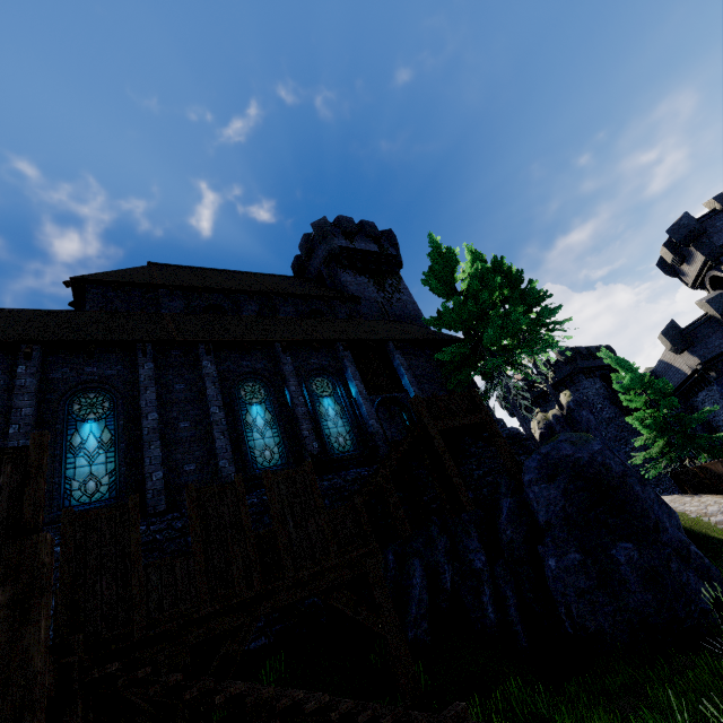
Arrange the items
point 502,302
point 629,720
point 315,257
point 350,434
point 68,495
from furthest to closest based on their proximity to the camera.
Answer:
point 315,257 > point 502,302 > point 350,434 > point 68,495 > point 629,720

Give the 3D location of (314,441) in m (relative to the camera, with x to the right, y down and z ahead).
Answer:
(-1.72, 2.93, 13.30)

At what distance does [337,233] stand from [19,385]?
22.3m

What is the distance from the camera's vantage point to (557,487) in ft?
39.0

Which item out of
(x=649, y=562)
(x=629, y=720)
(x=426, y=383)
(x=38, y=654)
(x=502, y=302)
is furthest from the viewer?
(x=502, y=302)

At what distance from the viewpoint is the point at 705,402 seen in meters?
29.9

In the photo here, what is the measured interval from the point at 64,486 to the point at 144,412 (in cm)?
264

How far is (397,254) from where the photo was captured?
98.9 ft

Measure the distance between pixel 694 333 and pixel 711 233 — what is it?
22.9 feet

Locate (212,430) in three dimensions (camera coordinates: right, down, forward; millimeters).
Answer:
(-4951, 2315, 12047)

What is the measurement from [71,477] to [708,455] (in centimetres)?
3259

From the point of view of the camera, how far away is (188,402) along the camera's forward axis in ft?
41.2

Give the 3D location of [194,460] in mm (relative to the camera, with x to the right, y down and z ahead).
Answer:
(-5319, 3155, 11539)

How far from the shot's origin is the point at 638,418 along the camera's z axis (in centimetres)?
2433

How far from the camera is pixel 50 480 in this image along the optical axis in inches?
377

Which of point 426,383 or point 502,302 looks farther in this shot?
point 502,302

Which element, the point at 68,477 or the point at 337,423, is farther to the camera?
the point at 337,423

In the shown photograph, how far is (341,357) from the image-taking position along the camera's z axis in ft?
54.7

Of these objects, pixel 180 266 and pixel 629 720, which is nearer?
pixel 629 720

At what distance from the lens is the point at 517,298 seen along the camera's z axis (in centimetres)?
2102

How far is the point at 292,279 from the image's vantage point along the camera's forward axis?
1073 inches

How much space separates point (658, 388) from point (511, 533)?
1897 centimetres

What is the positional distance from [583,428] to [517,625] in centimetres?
1007
